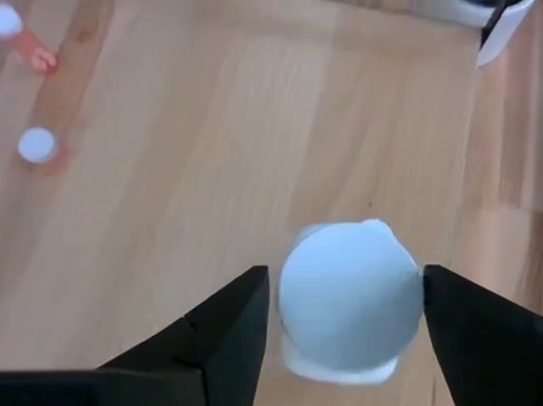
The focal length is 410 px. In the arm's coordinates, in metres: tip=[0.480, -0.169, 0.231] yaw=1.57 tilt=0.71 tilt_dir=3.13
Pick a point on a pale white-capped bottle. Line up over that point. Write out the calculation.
Pale white-capped bottle: pixel (349, 299)
Where the gripper would land: (357, 288)
Gap right in the picture ≈ -0.002 m
Gap up in the picture ≈ -0.004 m
Picture right, in the arm's axes = (cos(yaw), sin(yaw)) = (cos(1.57), sin(1.57)) = (0.001, 1.000)
Picture up, in the arm's axes = (-sin(yaw), cos(yaw)) = (-1.000, 0.001)
Move = gap right × picture right + gap up × picture up = -0.002 × (0.001, 1.000) + (-0.004) × (-1.000, 0.001) = (0.004, -0.002) m
New position = tip + move = (0.480, -0.169) + (0.004, -0.002) = (0.484, -0.171) m
Distance to move = √(0.004² + (-0.002)²) = 0.004 m
Lined up before the move (within 0.02 m)? 0.004 < 0.02, so yes
